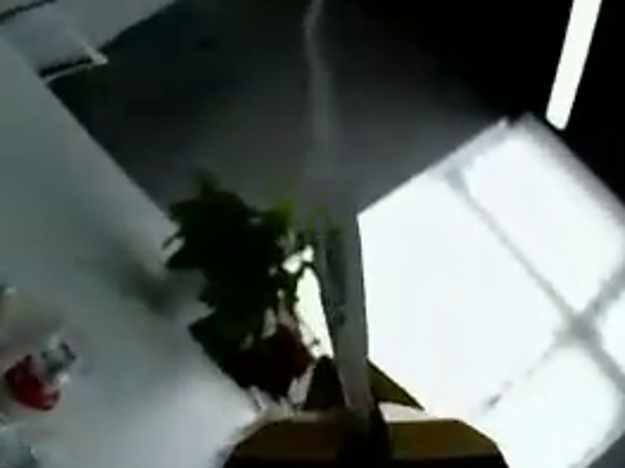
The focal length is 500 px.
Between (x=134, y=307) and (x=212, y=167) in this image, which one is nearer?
(x=134, y=307)

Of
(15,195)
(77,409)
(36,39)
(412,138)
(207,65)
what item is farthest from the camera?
(207,65)

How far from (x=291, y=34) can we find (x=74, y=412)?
2964mm

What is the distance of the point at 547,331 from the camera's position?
221.7 cm

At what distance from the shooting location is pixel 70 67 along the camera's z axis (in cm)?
133.1

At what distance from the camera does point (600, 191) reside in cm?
242.5

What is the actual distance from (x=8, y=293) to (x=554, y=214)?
2631 millimetres

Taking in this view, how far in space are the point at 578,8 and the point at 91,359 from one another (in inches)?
80.88

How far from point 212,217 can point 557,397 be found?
6.145ft

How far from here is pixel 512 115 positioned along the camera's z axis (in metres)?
2.68

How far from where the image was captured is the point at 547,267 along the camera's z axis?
2.33 metres

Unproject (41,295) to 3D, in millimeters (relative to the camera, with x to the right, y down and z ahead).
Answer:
(-352, 86, 584)

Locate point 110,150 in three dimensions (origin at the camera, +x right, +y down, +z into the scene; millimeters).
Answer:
(-1264, -496, 2931)

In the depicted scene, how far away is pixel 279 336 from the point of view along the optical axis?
148.3 centimetres

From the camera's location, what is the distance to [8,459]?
224 mm

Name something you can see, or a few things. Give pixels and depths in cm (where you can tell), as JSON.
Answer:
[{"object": "thin dark sachet", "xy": [345, 288]}, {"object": "potted plant", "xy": [238, 274], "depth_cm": 103.5}]

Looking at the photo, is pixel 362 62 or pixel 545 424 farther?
pixel 362 62

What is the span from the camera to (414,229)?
253.7cm
